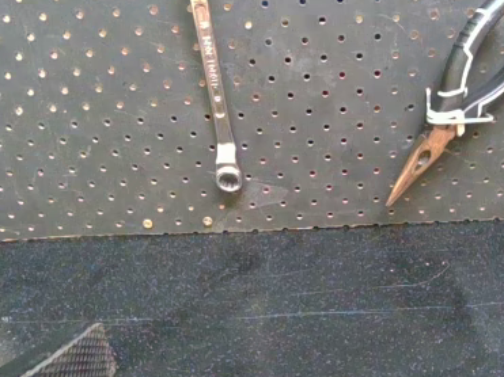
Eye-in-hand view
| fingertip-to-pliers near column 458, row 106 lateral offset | 0.085 m to the right. |
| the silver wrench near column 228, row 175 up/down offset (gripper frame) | 0.074 m down. |
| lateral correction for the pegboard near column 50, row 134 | Left. |
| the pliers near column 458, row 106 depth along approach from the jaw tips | 0.226 m. |
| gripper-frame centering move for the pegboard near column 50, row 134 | 0.221 m to the left, 0.045 m down. |
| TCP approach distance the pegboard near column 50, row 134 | 0.240 m. |
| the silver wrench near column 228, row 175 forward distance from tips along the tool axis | 0.237 m. |
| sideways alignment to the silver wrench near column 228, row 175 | 0.080 m to the left. |
